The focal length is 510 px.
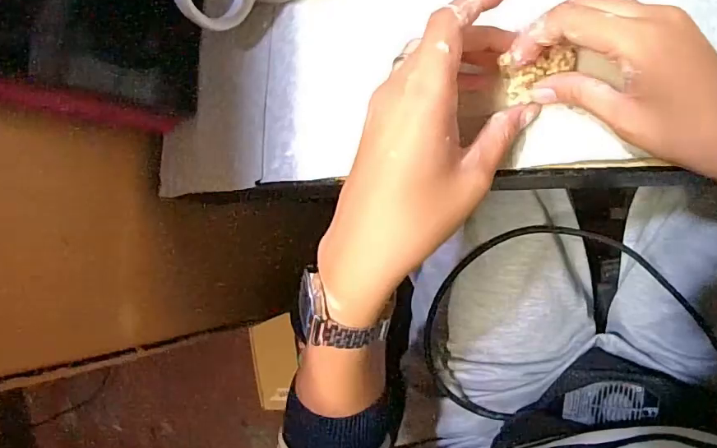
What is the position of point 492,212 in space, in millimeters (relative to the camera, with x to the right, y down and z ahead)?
(100, -9, 368)

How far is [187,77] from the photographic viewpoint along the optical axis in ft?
1.10

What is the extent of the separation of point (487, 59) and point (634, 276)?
282 mm

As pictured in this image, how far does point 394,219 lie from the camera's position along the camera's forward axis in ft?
0.72

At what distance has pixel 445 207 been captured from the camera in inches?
8.75

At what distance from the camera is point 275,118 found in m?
0.31

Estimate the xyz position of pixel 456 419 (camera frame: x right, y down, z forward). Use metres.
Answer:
(0.081, 0.173, 0.418)

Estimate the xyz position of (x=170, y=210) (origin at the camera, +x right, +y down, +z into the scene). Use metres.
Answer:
(-0.132, -0.009, 0.334)

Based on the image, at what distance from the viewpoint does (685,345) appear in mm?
359

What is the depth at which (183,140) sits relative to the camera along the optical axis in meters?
0.33

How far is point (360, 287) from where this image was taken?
0.23 m

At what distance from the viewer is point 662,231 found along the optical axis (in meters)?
0.37

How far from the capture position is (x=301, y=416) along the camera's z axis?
0.33m
